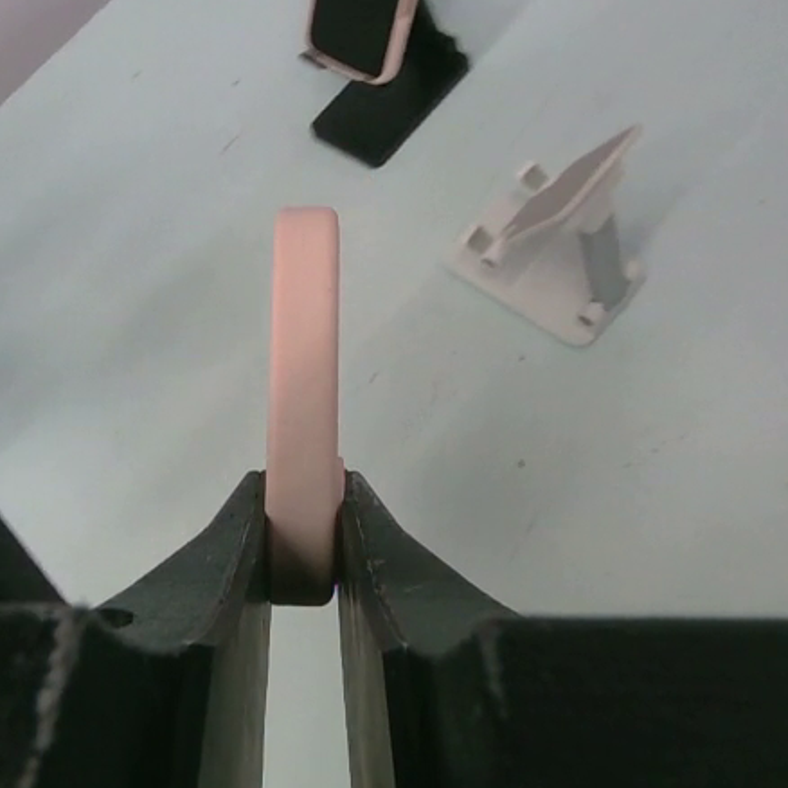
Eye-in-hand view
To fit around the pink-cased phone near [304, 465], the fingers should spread 1 cm.
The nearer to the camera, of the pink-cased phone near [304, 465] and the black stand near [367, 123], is the pink-cased phone.
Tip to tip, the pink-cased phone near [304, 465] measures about 7 cm.
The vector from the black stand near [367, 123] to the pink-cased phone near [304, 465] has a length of 46 cm.
